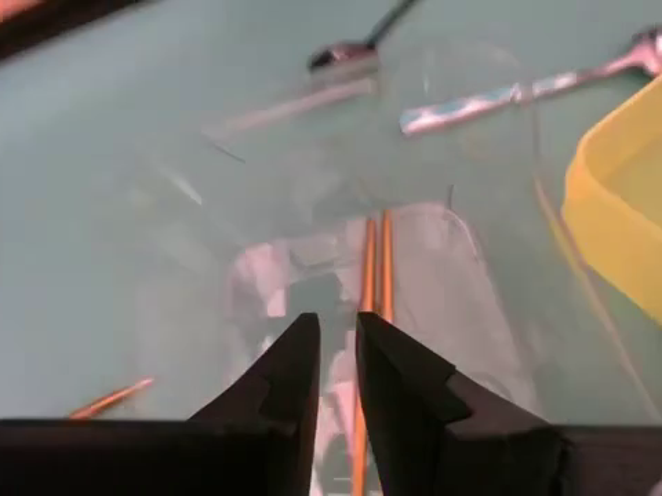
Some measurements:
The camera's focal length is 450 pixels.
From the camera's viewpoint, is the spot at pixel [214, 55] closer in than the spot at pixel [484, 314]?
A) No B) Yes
A
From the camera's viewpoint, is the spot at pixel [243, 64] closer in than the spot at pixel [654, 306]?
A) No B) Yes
A
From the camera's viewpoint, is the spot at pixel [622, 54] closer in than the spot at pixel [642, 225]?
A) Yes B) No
B
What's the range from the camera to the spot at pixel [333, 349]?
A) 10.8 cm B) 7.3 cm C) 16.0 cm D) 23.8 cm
D
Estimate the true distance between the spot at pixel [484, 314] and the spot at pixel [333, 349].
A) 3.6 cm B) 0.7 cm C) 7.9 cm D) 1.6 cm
C
